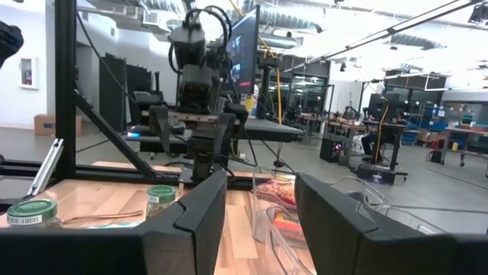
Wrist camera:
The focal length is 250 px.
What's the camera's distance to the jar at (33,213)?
0.275 m
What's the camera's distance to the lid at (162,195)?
0.366 m
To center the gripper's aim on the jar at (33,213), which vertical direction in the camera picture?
Down
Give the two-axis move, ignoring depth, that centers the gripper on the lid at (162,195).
Left by 0.128 m / down by 0.152 m
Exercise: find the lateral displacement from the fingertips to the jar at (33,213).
Left by 0.243 m
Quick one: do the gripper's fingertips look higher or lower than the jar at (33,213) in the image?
Higher
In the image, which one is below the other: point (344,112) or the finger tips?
The finger tips
